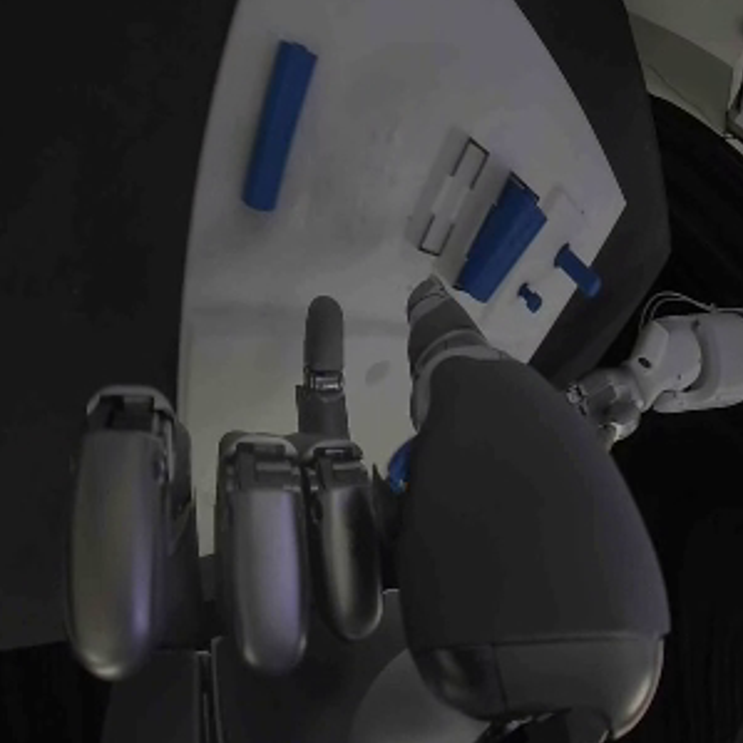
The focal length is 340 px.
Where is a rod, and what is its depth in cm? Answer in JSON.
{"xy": [274, 123], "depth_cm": 10.0}
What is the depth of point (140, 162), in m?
0.095
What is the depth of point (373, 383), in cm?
23.4
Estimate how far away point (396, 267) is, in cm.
19.6
